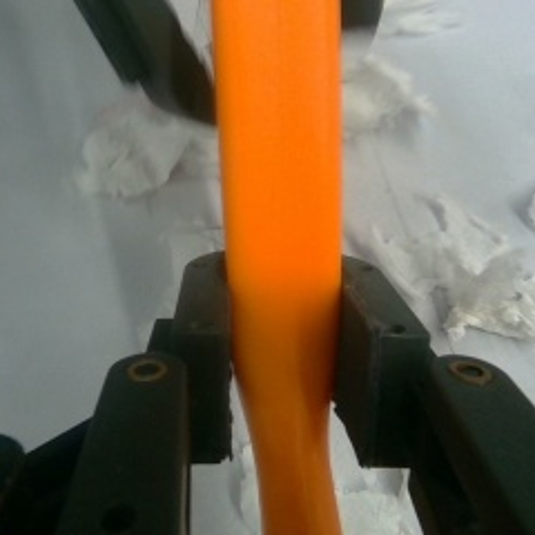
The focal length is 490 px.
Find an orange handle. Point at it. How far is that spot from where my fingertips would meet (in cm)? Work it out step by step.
Where the fingertips would meet: pixel (273, 295), depth ~ 11.2 cm
Orange handle: pixel (277, 168), depth ~ 8.2 cm
Ahead = object depth - fingertip depth = 8.2 - 11.2 = -3.0 cm
Right of the fingertips ~ -0.2 cm
Down from the fingertips ~ -2.3 cm
Straight-line distance = sqrt(ahead**2 + right**2 + down**2) = sqrt((-3.0)**2 + (-0.2)**2 + (-2.3)**2) = 3.8 cm
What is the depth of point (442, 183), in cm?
21.5
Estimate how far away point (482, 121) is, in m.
0.225
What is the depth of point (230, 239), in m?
0.088
